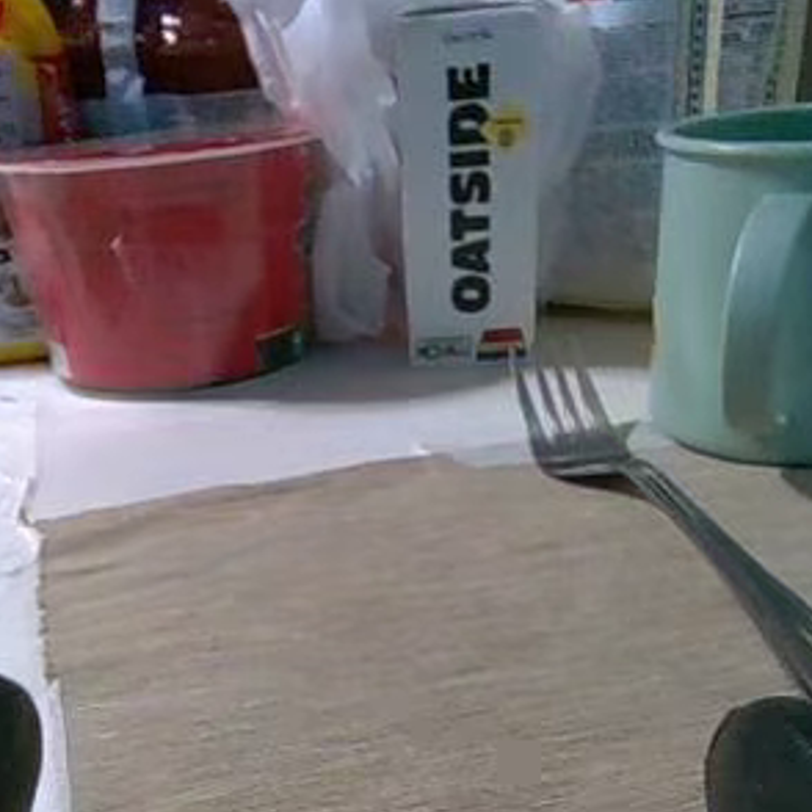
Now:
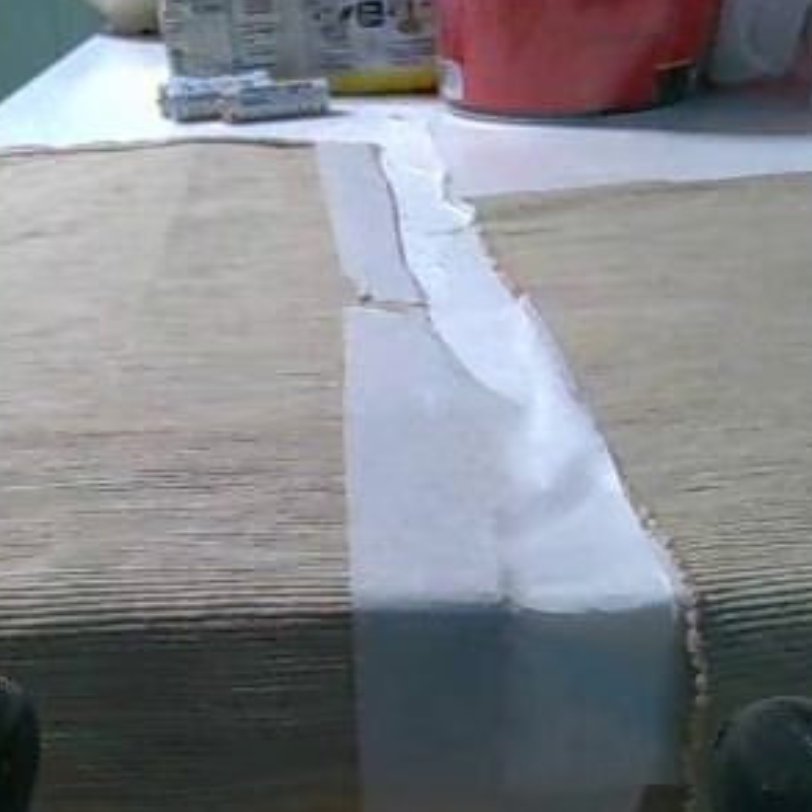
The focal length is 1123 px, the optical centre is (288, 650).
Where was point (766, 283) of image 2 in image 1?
[321, 636]
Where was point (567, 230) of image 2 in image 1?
[134, 565]
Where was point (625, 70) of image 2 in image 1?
[226, 341]
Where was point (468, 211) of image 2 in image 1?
[37, 540]
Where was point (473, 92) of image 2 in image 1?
[78, 370]
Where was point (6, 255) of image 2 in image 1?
out of view
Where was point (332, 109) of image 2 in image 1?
out of view
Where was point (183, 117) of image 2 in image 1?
out of view
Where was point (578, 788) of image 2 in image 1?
out of view
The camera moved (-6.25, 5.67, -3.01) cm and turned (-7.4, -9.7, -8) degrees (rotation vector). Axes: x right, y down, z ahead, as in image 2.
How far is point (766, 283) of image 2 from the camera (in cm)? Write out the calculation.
Same point in image 1: (321, 636)
Lens distortion: small
With the camera's turn undone = (321, 636) rotated by (7.4, 9.7, 8) degrees = (527, 507)
Disparity in x = 527 - 766 = -239 px
Pixels from centre = 527 - 288 = 239 px
Depth = (focal length × move right - pixels from centre × move ahead) / disparity = (1123 × (-6.25) - 239 × (-3.01)) / (-239) = (-7018.75 - (-719.39)) / (-239) = -6299.36 / (-239) = 26.4 cm
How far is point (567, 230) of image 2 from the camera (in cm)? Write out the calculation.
Same point in image 1: (134, 565)
Lens distortion: small
With the camera's turn undone = (134, 565) rotated by (7.4, 9.7, 8) degrees = (347, 411)
Disparity in x = 347 - 567 = -220 px
Pixels from centre = 347 - 288 = 59 px
Depth = (focal length × move right - pixels from centre × move ahead) / disparity = (1123 × (-6.25) - 59 × (-3.01)) / (-220) = (-7018.75 - (-177.59)) / (-220) = -6841.16 / (-220) = 31.1 cm
